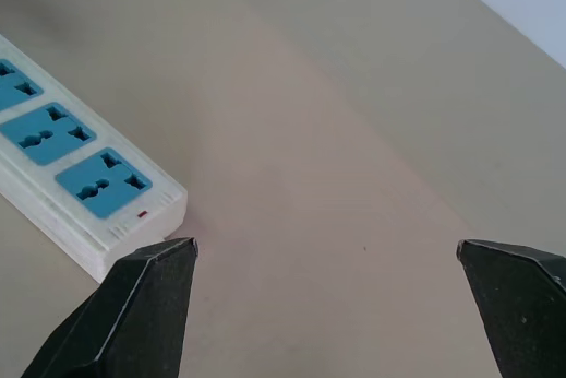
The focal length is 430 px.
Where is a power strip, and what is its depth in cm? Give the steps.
Pixel: (45, 150)
Opposite edges: (2, 193), (81, 101)
Size in pixels = √((81 − 2)² + (193 − 101)²) = 121 px
True size ≈ 6.6 cm
Distance from the camera = focal length × true size ÷ size in pixels = 430 × 6.6 ÷ 121 = 23.5 cm
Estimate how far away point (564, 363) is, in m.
0.067
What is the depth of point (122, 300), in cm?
6.6
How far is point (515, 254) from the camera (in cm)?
7.9
